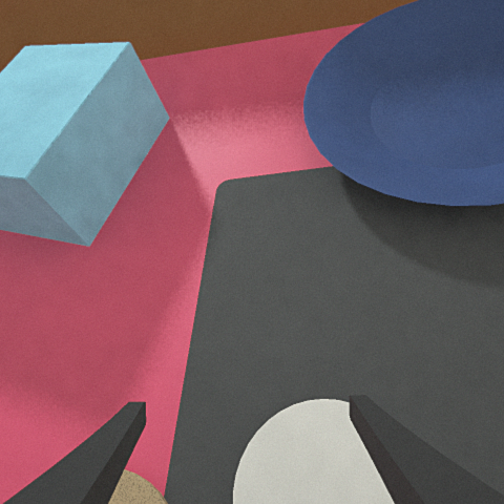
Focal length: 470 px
Input: How far are the pincers' tips from the box at (51,141)?
Output: Around 0.245 m to the box at (51,141).
Input: aligned with the coaster at (309,460) within 0.035 m?
Output: no
Input: The plate at (484,99): how far in front of the fingers, along the direction the hand points?
Output: I'd say 0.184 m.
